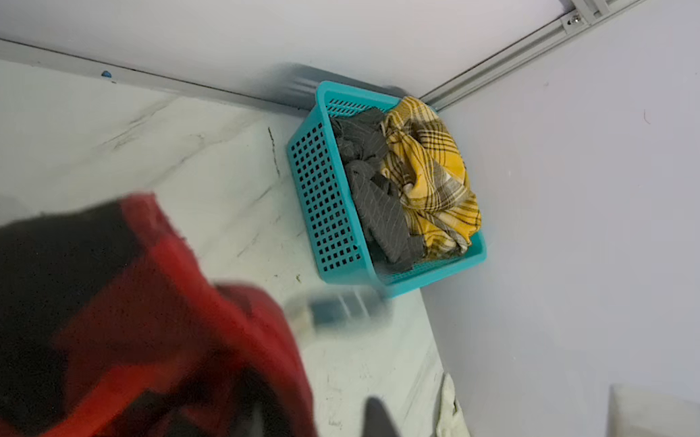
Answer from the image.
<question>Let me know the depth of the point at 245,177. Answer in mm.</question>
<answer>560 millimetres.</answer>
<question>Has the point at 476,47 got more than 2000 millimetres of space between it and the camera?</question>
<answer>No.</answer>
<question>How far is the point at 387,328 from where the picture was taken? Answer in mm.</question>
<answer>698 millimetres.</answer>
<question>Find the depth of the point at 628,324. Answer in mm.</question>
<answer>688 millimetres.</answer>
